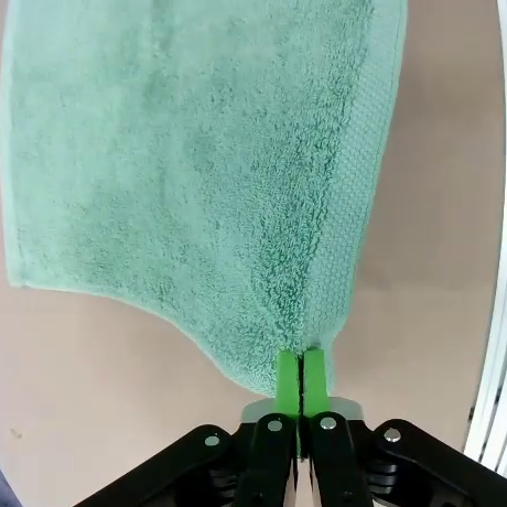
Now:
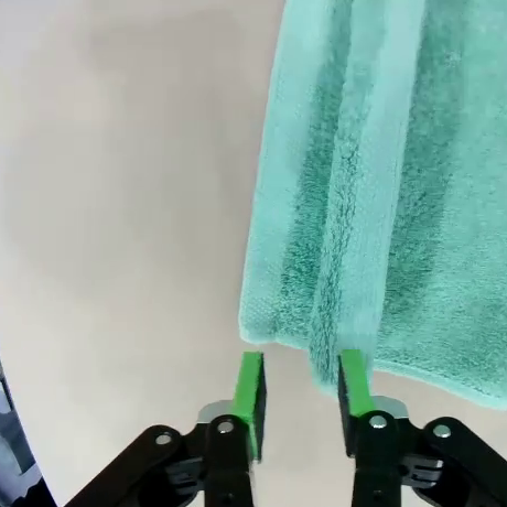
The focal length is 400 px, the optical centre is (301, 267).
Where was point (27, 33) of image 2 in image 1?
out of view
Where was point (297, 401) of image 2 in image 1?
[51, 323]
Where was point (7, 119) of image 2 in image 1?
out of view
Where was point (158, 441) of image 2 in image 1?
on the gripper
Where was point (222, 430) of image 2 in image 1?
on the gripper
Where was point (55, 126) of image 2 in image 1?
out of view
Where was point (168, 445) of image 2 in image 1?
on the gripper
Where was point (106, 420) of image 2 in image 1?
out of view
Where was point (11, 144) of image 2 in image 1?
out of view
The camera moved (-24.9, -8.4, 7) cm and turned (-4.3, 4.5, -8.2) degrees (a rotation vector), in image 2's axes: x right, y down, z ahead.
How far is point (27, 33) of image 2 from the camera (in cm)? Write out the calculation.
In image 1: out of view, so can't triangulate
Depth by eye ≈ 16.1 cm
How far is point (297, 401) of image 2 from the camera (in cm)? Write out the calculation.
In image 1: (51, 323)
Lens distortion: too large to triangulate
Depth by eye ≈ 22.2 cm
